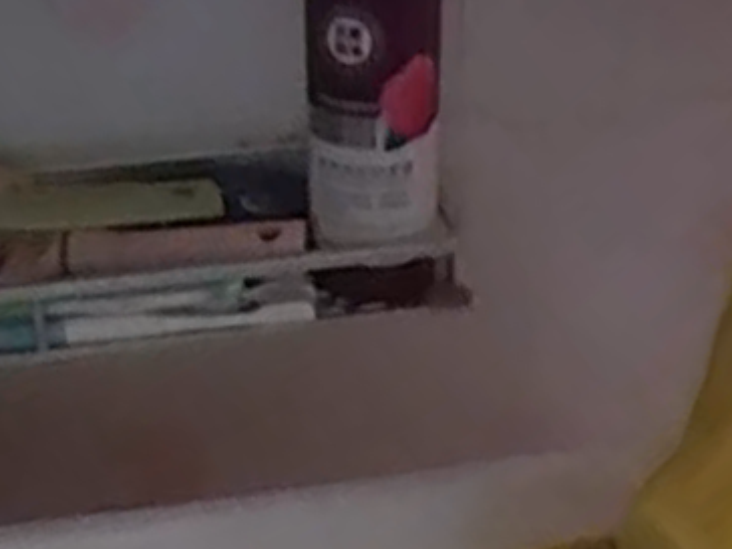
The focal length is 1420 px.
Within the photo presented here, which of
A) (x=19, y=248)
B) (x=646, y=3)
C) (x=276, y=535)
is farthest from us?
(x=646, y=3)

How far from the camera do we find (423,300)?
0.659 meters

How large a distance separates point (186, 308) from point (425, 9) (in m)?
0.167

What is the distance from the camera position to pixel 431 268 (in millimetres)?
655

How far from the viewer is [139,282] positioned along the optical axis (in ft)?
2.046

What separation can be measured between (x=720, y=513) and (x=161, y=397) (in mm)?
417

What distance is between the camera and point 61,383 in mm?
627

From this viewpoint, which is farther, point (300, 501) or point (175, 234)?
point (175, 234)

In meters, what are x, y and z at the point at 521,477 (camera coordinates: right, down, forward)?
(0.065, 0.085, 0.602)

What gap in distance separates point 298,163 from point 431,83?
0.266ft

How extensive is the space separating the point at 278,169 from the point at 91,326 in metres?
0.114

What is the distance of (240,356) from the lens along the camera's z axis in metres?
0.645

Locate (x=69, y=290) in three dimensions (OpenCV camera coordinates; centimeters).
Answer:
(-13.0, 0.7, 62.0)

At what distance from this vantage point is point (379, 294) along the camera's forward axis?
0.653 m

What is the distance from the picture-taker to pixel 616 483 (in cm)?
60.4

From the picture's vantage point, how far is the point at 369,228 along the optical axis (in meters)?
0.634

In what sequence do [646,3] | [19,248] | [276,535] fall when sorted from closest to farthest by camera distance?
[276,535], [19,248], [646,3]

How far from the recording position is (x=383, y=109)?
2.003 ft

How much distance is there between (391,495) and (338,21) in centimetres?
19.9

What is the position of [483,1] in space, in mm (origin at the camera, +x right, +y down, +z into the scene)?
(51, -119, 626)

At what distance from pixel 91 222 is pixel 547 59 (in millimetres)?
227

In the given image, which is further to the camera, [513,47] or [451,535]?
[513,47]

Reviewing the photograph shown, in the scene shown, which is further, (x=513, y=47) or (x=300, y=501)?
(x=513, y=47)
